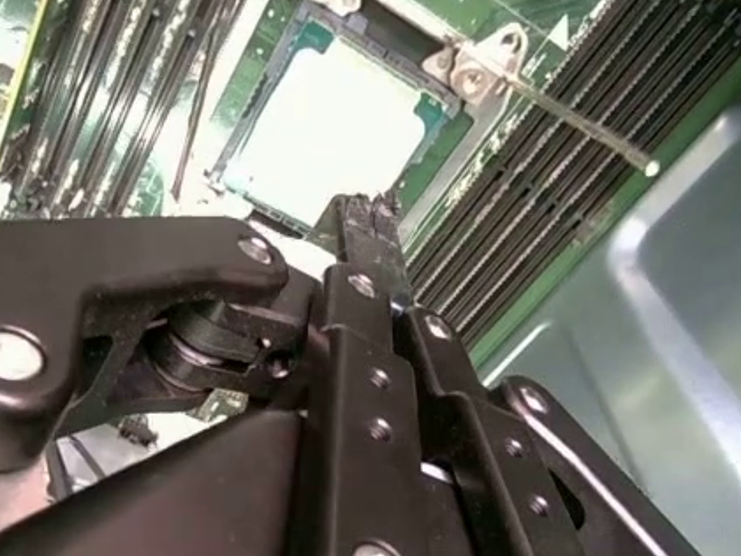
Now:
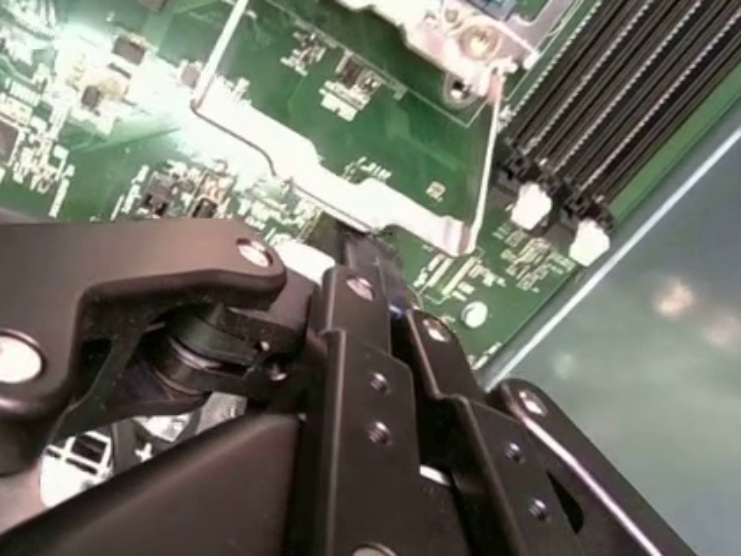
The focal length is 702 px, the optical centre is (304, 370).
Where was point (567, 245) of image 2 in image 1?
hidden
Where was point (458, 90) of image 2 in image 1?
hidden
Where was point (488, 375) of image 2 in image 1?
hidden
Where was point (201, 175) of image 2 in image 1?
hidden
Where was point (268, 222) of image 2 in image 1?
hidden
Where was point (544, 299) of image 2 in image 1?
hidden
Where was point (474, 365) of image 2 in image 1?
hidden
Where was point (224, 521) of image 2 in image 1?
on the gripper
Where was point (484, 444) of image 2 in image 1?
on the gripper
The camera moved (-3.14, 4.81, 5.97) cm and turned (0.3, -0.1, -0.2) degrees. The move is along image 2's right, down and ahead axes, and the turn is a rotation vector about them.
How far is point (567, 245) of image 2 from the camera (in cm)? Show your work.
In image 1: hidden, so can't triangulate
Estimated depth ≈ 20.4 cm
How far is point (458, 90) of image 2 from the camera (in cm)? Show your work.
In image 1: hidden, so can't triangulate
Estimated depth ≈ 17.9 cm
